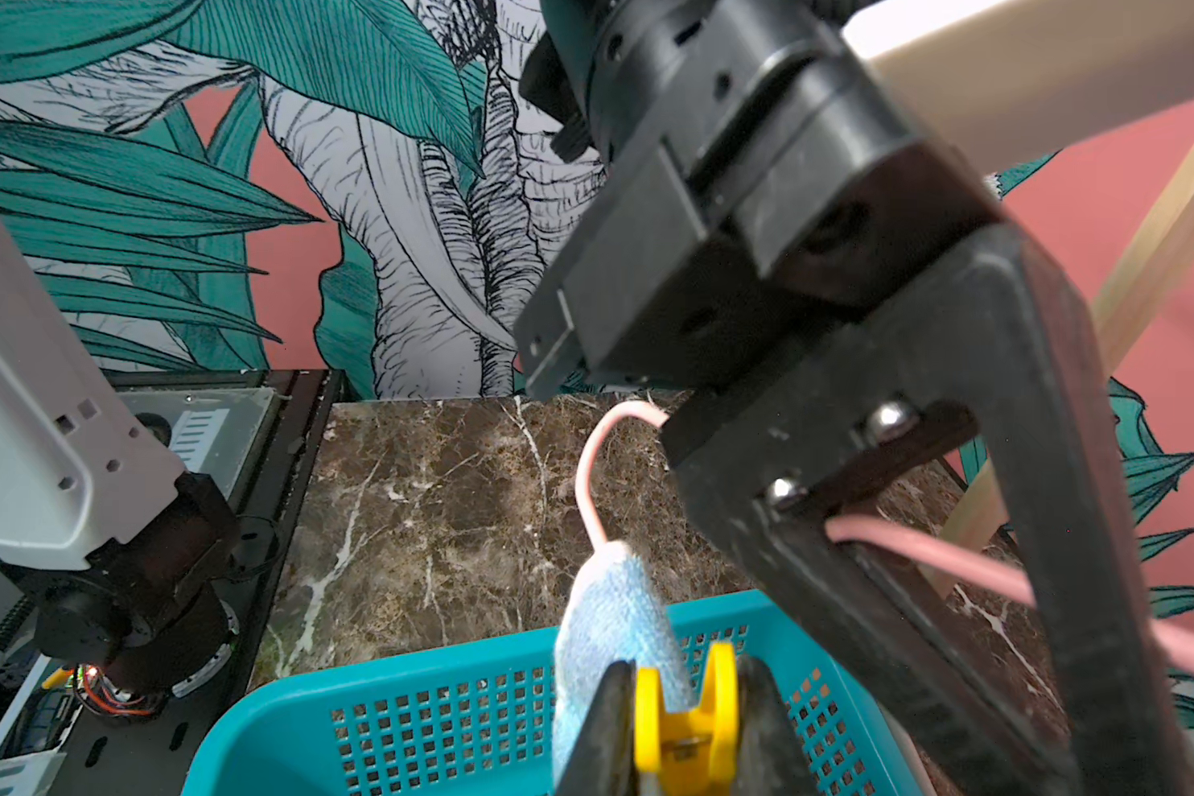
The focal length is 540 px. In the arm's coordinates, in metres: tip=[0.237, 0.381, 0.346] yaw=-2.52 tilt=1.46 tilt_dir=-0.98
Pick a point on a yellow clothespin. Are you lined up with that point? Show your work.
Yellow clothespin: pixel (687, 742)
Spot straight below the gripper: (682, 687)
Gap right in the picture: about 0.000 m
Gap up in the picture: about -0.012 m
Picture right, in the arm's axes = (cos(yaw), sin(yaw)) = (cos(-2.52), sin(-2.52)) = (-0.813, -0.582)
Picture up, in the arm's axes = (-sin(yaw), cos(yaw)) = (0.582, -0.813)
Move = gap right * picture right + gap up * picture up = 0.000 * (-0.813, -0.582) + (-0.012) * (0.582, -0.813) = (-0.007, 0.010) m
Goal = tip + move = (0.237, 0.381) + (-0.007, 0.010) = (0.230, 0.391) m
Length of the move = sqrt((-0.007)^2 + 0.010^2) = 0.012 m
Lined up (within 0.02 m)? 0.012 < 0.02, so yes
